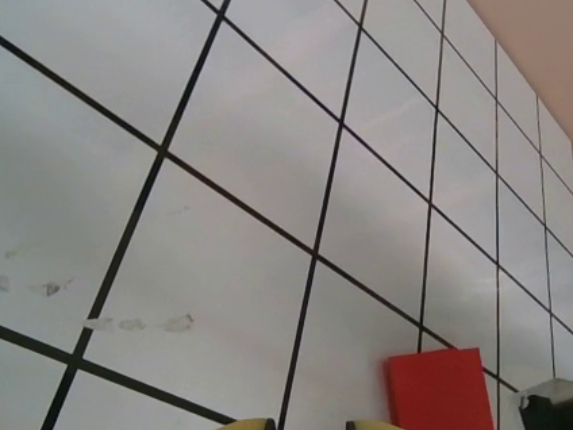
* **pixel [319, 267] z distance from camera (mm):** 290
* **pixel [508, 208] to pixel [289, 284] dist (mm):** 303
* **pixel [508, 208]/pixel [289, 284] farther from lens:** pixel [508, 208]
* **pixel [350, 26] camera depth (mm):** 390
